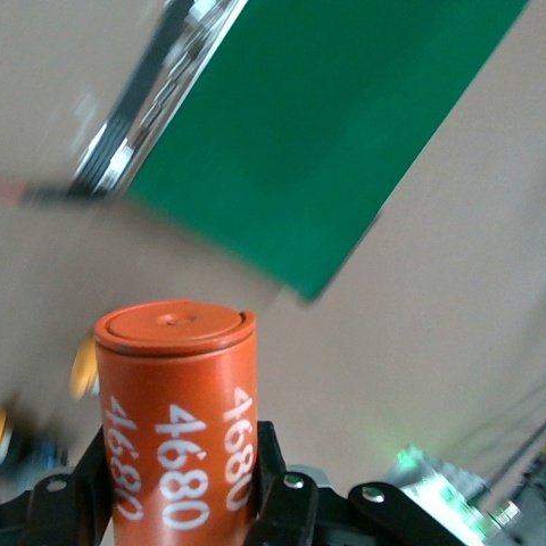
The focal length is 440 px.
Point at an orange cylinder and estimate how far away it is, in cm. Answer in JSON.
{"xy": [178, 411], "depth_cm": 10.6}
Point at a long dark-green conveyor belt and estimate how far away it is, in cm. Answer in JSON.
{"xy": [325, 126], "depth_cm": 25.9}
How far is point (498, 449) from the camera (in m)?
0.597
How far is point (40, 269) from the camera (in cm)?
31.0
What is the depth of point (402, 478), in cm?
54.9
